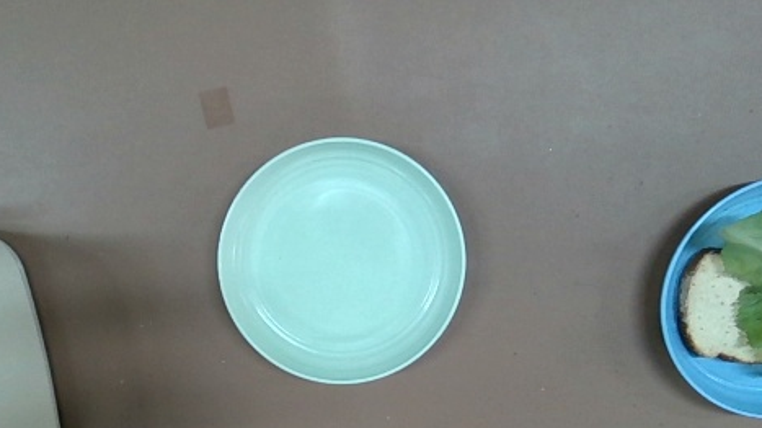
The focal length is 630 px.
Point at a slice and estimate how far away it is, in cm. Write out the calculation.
Location: (708, 293)
Edge pixels: (700, 252), (725, 359)
Size in the image = √((725 - 700)² + (359 - 252)²) = 110 px
Real size ≈ 9.1 cm
Depth = focal length × real size / size in the image = 630 × 9.1 / 110 = 52.1 cm
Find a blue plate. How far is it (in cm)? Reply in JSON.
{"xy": [749, 391], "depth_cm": 52.4}
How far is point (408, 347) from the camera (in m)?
0.527
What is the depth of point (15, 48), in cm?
51.5
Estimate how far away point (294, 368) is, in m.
0.529
